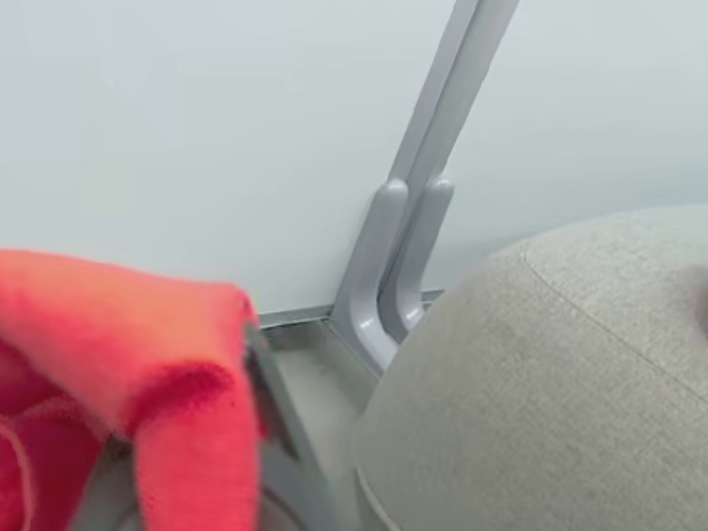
Q: Need the farther of point (34, 0) and point (498, 134) from the camera.
A: point (498, 134)
Q: Ranking point (332, 212) and point (43, 377) by distance from the camera, which comes out farther?
A: point (332, 212)
Q: Find the real distance, not the image one, between point (436, 426) and point (34, 0). Use cm.
A: roughly 39.4 cm
Q: What's the z-distance of point (232, 251) from the camera (cm)?
A: roughly 74.7 cm
Q: the depth at point (436, 426) (cm)?
A: roughly 55.2 cm
